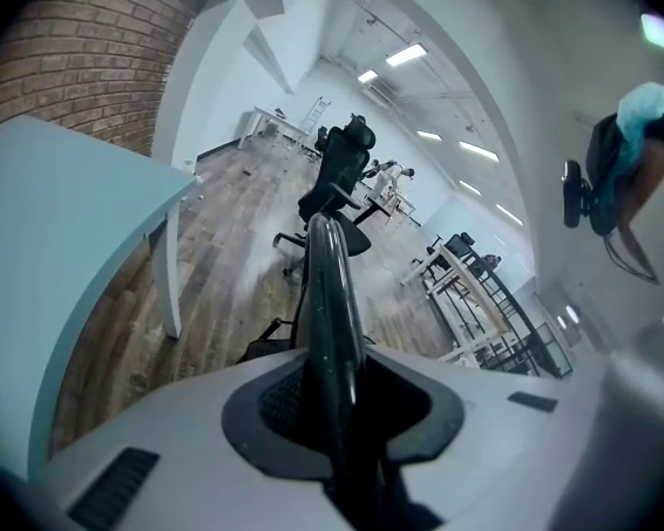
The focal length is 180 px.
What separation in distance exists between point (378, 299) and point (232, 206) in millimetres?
1724

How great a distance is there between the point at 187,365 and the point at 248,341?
12.52 inches

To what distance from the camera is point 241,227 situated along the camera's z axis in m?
1.38

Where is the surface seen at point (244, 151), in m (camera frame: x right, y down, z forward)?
(-1.546, -1.983, 2.597)

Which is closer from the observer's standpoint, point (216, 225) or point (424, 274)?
point (216, 225)

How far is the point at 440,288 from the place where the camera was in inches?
107.19

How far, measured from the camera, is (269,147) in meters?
3.60

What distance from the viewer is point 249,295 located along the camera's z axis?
103.2 centimetres

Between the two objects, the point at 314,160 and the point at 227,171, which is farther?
the point at 314,160

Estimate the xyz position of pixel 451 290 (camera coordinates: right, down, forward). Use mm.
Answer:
(2276, 489, 2989)

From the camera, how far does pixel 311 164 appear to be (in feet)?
14.87

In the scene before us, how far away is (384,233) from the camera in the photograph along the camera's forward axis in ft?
12.15

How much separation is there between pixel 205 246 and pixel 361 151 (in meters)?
1.36

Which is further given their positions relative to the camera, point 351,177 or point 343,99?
point 343,99

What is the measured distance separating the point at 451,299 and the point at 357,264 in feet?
6.10

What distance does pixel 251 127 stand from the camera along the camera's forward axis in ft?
9.38

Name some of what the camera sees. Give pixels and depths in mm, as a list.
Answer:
- office chair (338,177): 1248 mm

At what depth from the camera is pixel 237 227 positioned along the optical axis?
1.35 metres
